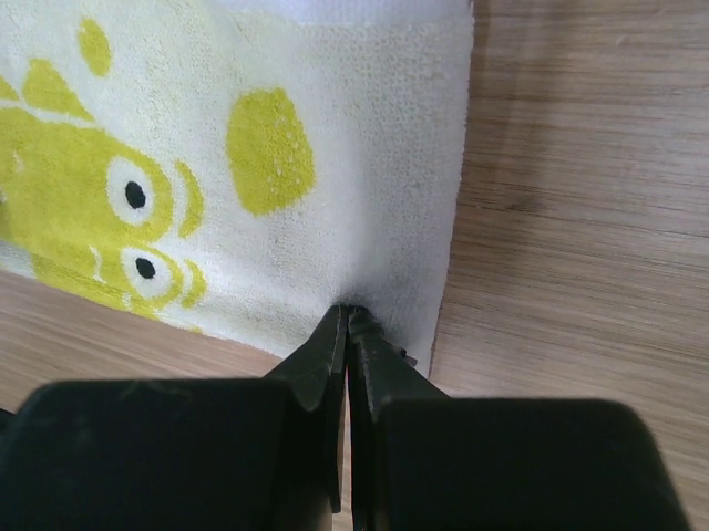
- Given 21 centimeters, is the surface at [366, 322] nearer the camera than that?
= Yes
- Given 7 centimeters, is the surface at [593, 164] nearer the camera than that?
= No
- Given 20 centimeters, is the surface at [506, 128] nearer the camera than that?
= Yes
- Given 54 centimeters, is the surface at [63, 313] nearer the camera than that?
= Yes
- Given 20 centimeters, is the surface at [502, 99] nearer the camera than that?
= Yes
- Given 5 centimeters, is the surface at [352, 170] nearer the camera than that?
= No
